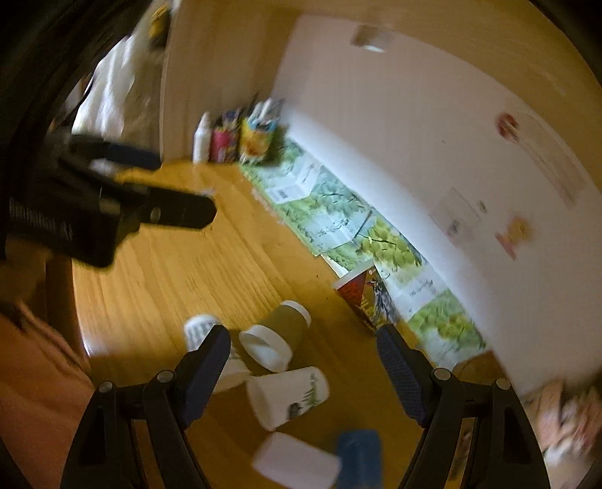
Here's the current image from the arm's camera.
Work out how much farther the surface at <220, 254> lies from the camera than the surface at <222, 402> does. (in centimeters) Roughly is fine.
Approximately 13 cm.

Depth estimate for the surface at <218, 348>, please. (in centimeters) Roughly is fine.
I'd say 10 cm.

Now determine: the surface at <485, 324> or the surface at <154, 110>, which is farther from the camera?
My answer is the surface at <154, 110>.

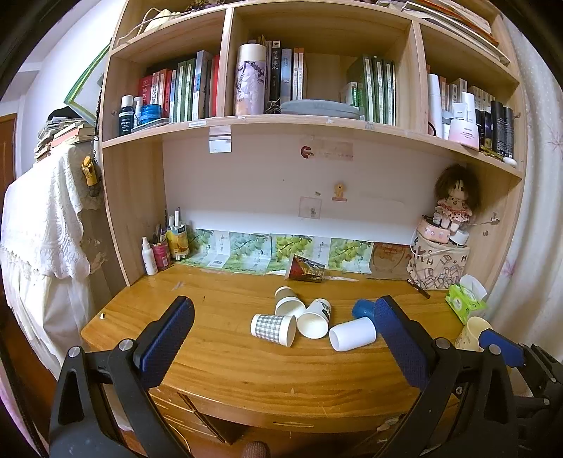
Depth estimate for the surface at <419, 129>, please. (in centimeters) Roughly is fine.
I'd say 31 cm.

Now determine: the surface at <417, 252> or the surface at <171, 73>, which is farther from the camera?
My answer is the surface at <417, 252>.

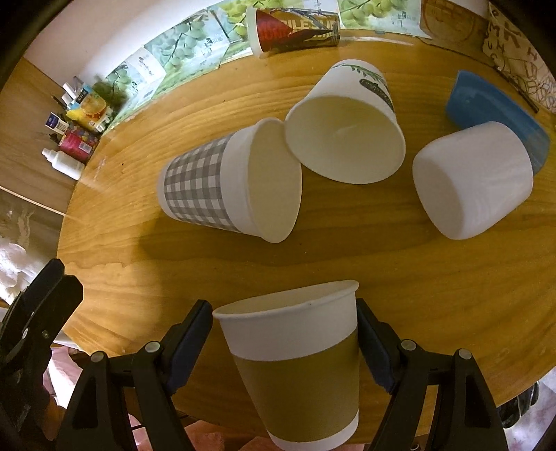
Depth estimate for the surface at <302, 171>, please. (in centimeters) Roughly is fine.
I'd say 15 cm.

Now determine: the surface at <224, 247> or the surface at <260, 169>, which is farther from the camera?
My answer is the surface at <224, 247>.

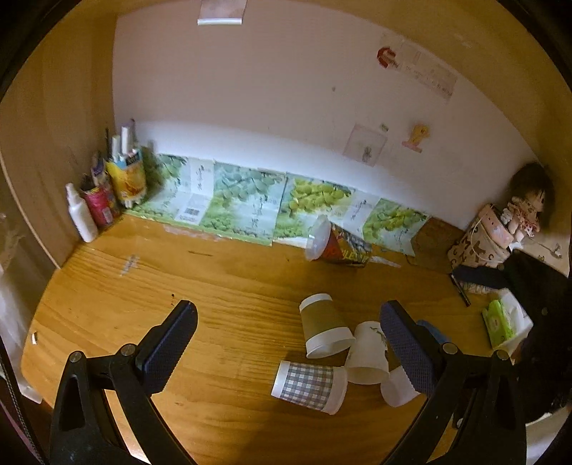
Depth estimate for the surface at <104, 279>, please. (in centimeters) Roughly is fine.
I'd say 28 cm.

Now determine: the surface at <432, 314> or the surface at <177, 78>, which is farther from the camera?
My answer is the surface at <432, 314>.

